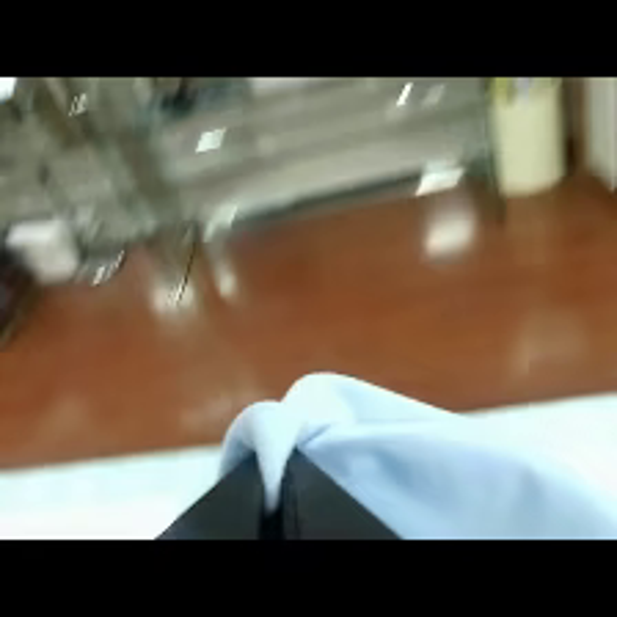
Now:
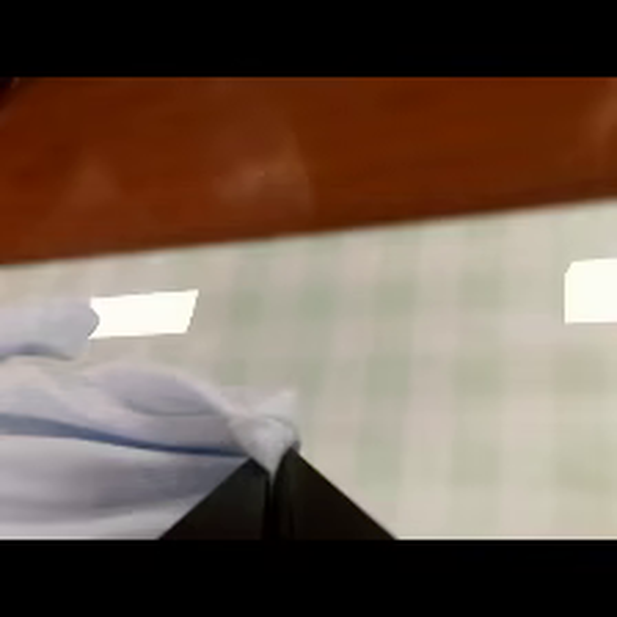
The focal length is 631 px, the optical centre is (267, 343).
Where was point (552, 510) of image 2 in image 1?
out of view
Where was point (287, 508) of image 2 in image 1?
on the gripper
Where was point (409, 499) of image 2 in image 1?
out of view
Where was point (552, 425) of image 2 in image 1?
out of view
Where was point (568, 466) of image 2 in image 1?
out of view
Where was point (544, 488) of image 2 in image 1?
out of view
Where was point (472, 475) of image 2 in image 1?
out of view
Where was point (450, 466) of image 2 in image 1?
out of view
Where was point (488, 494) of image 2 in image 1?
out of view
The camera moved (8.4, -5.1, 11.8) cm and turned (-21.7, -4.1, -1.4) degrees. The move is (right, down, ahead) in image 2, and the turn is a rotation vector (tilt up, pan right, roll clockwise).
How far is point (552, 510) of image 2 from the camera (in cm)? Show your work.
Same point in image 1: out of view, so can't triangulate
Estimated depth ≈ 45.6 cm
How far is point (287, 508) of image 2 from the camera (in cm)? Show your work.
Same point in image 1: it moves with the camera, so can't triangulate
Estimated depth ≈ 16.1 cm
